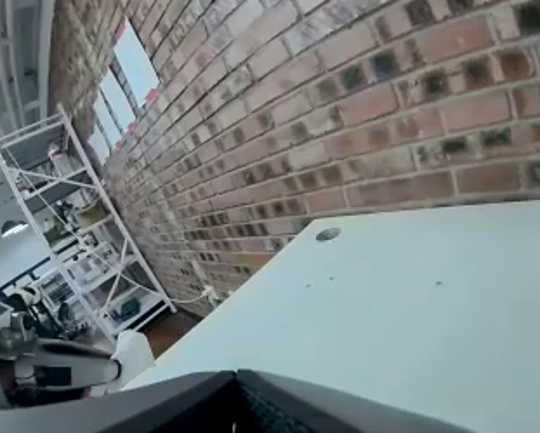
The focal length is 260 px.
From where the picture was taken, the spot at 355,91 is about 0.500 m away.
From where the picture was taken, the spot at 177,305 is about 2.077 m away.
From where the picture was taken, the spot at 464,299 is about 0.266 m away.
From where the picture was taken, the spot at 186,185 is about 1.054 m away.
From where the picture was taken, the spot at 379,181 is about 0.557 m away.
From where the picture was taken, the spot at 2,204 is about 2.899 m away.
